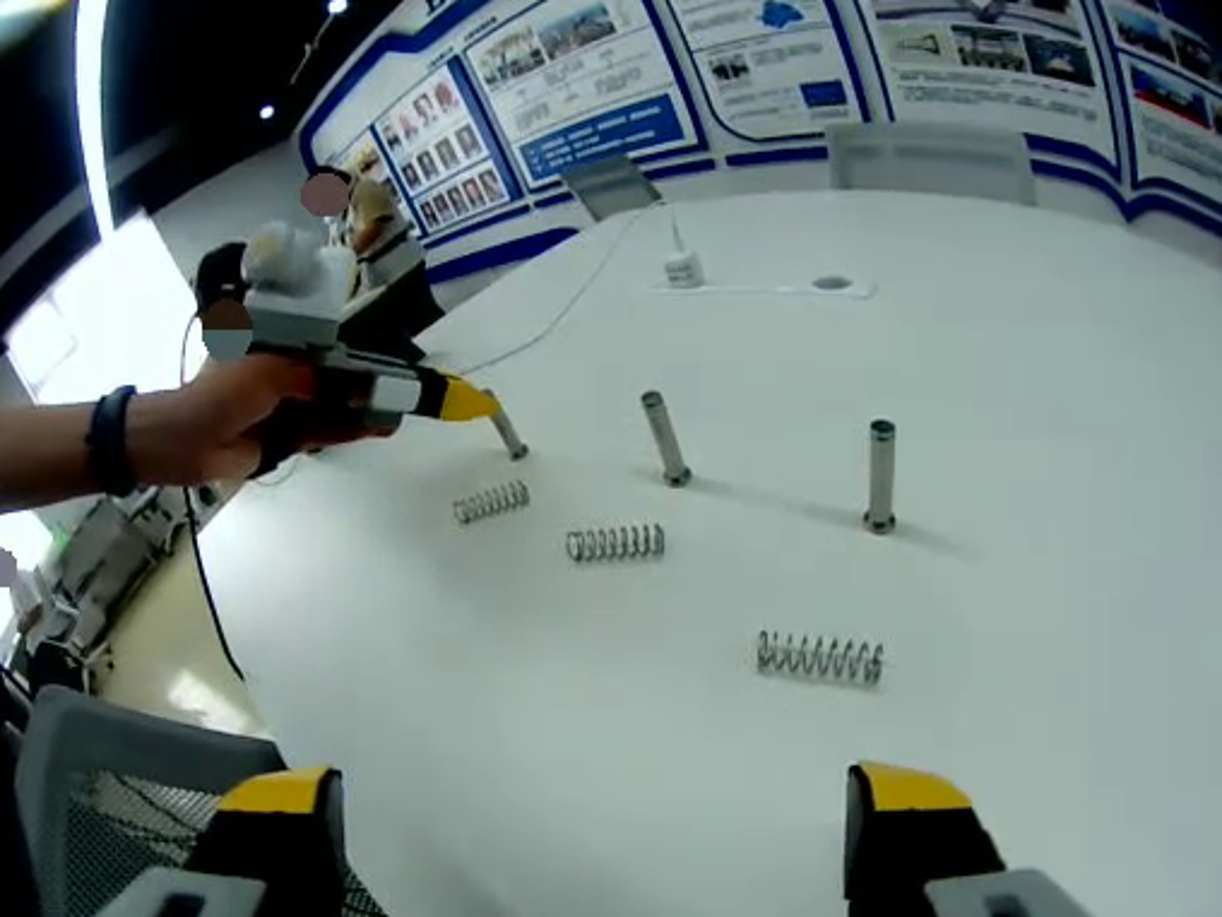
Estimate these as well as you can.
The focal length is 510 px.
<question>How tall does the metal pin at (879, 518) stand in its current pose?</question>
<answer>55 mm</answer>
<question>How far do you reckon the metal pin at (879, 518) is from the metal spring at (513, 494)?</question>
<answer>223 mm</answer>
